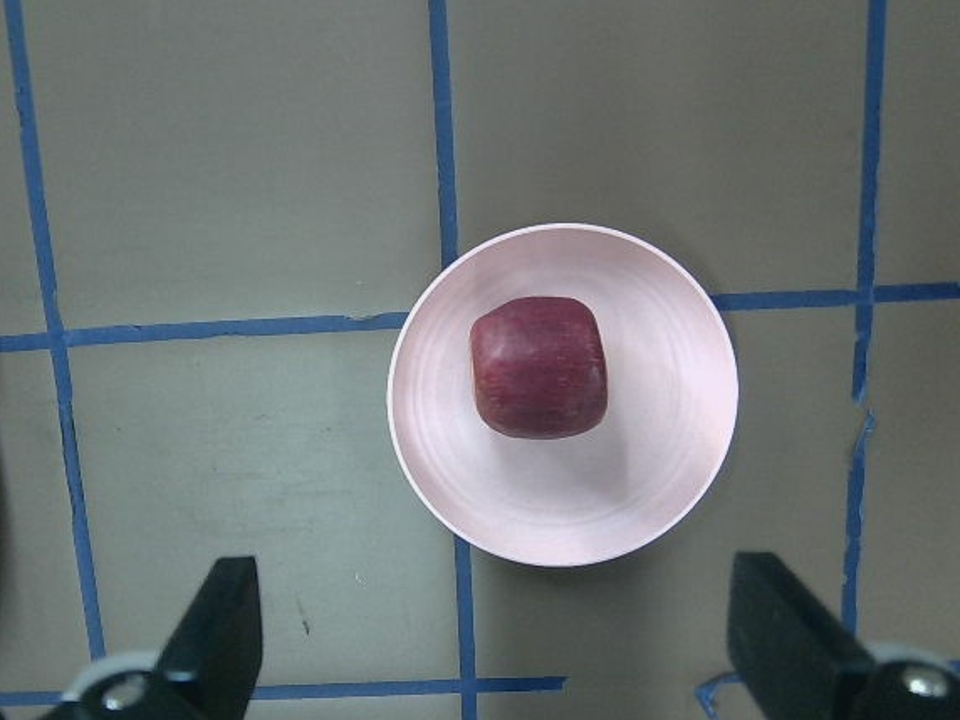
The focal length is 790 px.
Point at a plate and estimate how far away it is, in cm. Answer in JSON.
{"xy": [584, 497], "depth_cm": 47.1}
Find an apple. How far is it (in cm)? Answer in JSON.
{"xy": [541, 383], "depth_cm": 38.4}
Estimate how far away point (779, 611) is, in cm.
12.5
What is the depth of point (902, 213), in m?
0.447
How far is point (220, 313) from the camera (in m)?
0.467
